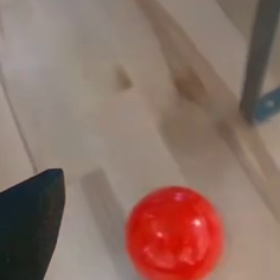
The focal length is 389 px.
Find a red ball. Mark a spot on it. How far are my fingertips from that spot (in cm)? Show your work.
Where the fingertips would meet: pixel (205, 188), depth ≈ 10.9 cm
Red ball: pixel (173, 235), depth ≈ 19.8 cm
Ahead = object depth - fingertip depth = 19.8 - 10.9 = 8.9 cm
Right of the fingertips ≈ -0.7 cm
Down from the fingertips ≈ 3.9 cm
Total distance = √(ahead² + right² + down²) = √(8.9² + (-0.7)² + 3.9²) = 9.7 cm
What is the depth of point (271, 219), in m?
0.236
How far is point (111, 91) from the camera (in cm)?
28.0
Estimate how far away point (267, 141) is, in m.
0.255
